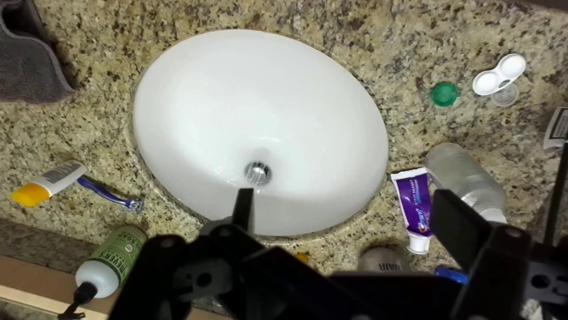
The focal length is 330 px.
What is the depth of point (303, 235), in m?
0.577
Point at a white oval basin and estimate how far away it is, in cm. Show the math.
Position in the image: (245, 99)
Edges: (135, 94), (385, 169)
Span in pixels = √((385 − 135)² + (169 − 94)²) = 261 px
Real span ≈ 40.9 cm
Distance = focal length × real span ÷ span in pixels = 330 × 40.9 ÷ 261 = 51.7 cm
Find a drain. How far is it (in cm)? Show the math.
Position in the image: (257, 170)
Edges: (245, 173), (271, 173)
Span in pixels = 271 − 245 = 26 px
Real span ≈ 4.4 cm
Distance = focal length × real span ÷ span in pixels = 330 × 4.4 ÷ 26 = 55.8 cm
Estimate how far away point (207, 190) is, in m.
0.571
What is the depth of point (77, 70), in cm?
49.8
